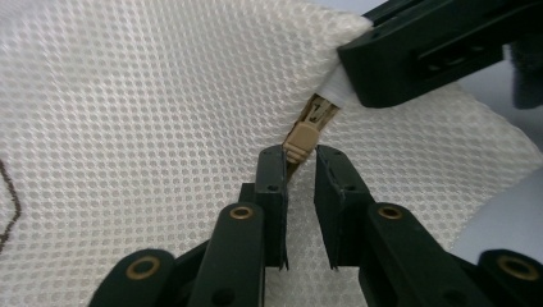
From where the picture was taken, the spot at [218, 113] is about 5.1 in away.
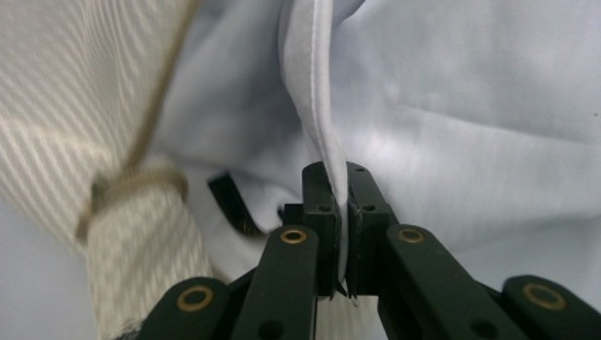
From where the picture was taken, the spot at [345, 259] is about 3.5 in away.
